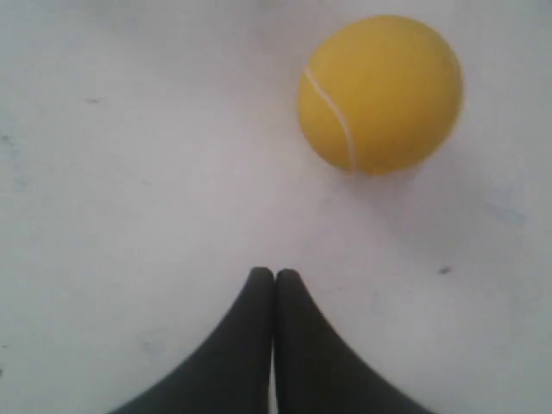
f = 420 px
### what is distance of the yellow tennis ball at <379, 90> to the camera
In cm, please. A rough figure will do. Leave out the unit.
13

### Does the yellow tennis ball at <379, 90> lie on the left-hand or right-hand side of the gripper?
right

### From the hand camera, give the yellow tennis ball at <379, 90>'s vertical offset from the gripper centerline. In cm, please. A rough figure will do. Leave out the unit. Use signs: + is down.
-5

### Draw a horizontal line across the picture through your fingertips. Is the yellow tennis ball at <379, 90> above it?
yes

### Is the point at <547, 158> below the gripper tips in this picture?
no

